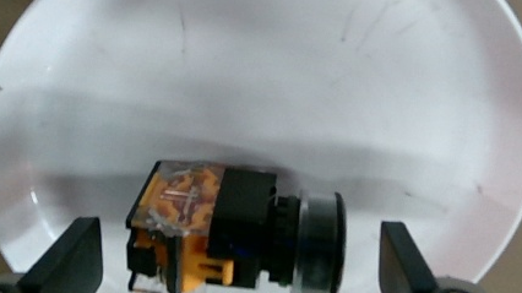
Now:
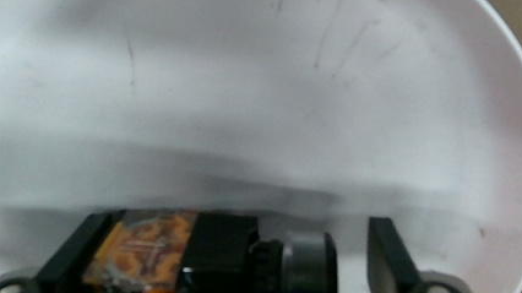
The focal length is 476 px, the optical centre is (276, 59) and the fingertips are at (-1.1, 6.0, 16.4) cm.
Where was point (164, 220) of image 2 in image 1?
[195, 172]
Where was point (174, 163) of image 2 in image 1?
[213, 123]
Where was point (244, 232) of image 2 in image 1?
[266, 187]
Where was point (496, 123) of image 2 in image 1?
[496, 93]
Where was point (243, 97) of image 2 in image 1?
[277, 66]
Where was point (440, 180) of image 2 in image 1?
[444, 143]
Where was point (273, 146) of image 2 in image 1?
[301, 110]
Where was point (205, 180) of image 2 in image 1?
[235, 140]
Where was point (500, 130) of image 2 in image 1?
[499, 100]
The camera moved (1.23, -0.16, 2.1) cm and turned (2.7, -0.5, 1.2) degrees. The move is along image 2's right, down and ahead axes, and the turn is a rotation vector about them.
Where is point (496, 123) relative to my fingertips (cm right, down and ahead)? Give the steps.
Match in image 1: (496, 93)
Lens distortion: small
Without the rotation = (496, 93) rotated by (-2.7, 0.5, -1.2) degrees = (503, 111)
Disparity in y = 111 − 123 = -12 px
Pixels from centre = 111 − 59 = 52 px
Depth = (focal length × move down − pixels from centre × move ahead) / disparity = (476 × (-0.16) − 52 × 2.1) / (-12) = (-76.16 − 109.2) / (-12) = -185.36 / (-12) = 15.4 cm
Right of the camera = (x − centre x) × depth / focal length = (496 − 276) × 15.4 / 476 = 7.1 cm
Down from the camera = (y − centre y) × depth / focal length = (123 − 59) × 15.4 / 476 = 2.1 cm
From the fingertips = (right, down, depth) − fingertips = (7.1, 2.1, 15.4) − (-1.1, 6.0, 16.4) = (8.2, -3.9, -1.0) cm
Between the fingers? no
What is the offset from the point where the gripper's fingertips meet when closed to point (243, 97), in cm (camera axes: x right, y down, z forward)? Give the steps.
Match in image 1: (277, 66)
Lens distortion: small
Without the rotation = (277, 66) rotated by (-2.7, 0.5, -1.2) degrees = (282, 88)
Disparity in x = 282 − 243 = 39 px
Pixels from centre = 282 − 276 = 6 px
Depth = (focal length × move right − pixels from centre × move ahead) / disparity = (476 × 1.23 − 6 × 2.1) / 39 = (585.48 − 12.6) / 39 = 572.88 / 39 = 14.7 cm
Right of the camera = (x − centre x) × depth / focal length = (243 − 276) × 14.7 / 476 = -1.0 cm
Down from the camera = (y − centre y) × depth / focal length = (97 − 59) × 14.7 / 476 = 1.2 cm
From the fingertips = (right, down, depth) − fingertips = (-1.0, 1.2, 14.7) − (-1.1, 6.0, 16.4) = (0.1, -4.8, -1.7) cm
Between the fingers? no
